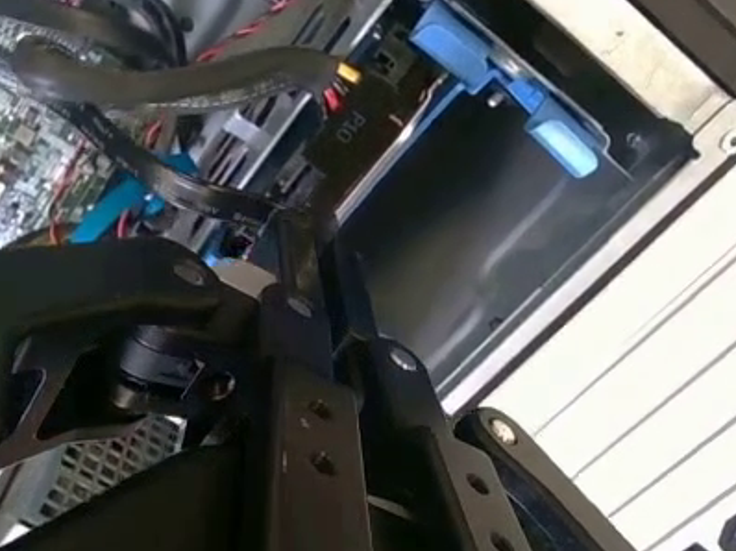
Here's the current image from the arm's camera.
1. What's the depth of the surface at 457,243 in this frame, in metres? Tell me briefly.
Roughly 0.227 m.
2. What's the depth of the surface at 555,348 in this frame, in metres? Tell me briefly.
Roughly 0.375 m.
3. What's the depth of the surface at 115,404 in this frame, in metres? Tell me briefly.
Roughly 0.103 m.
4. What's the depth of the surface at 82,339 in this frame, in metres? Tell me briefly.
Roughly 0.092 m.
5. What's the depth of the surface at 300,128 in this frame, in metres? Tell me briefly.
Roughly 0.167 m.
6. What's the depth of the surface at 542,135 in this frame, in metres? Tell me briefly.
Roughly 0.158 m.
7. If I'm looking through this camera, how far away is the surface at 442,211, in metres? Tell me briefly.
It's about 0.245 m away.
